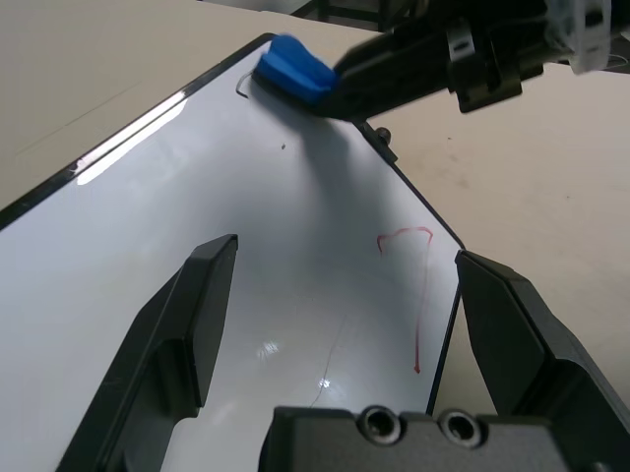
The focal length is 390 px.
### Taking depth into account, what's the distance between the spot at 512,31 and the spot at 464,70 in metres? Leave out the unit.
0.027

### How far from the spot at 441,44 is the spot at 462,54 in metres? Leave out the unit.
0.017

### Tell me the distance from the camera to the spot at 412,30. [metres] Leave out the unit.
0.170

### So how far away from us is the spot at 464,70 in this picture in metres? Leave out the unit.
0.156

